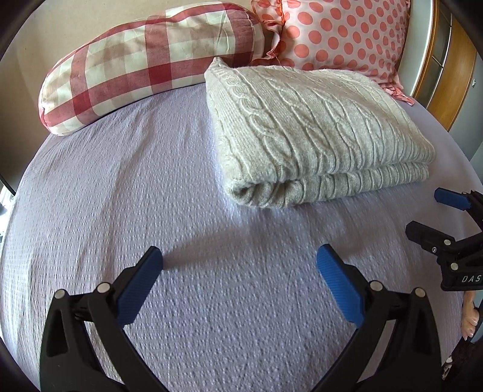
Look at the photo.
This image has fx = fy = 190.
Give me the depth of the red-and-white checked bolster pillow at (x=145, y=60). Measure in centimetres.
Roughly 17.0 centimetres.
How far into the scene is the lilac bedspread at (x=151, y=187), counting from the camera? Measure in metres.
Roughly 0.133 metres.
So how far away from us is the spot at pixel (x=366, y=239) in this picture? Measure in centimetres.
Roughly 10.8 centimetres.
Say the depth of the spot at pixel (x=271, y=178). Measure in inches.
Roughly 3.7 inches.
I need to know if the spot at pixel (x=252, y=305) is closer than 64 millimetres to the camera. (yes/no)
No.
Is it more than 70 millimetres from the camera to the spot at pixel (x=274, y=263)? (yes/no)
Yes.
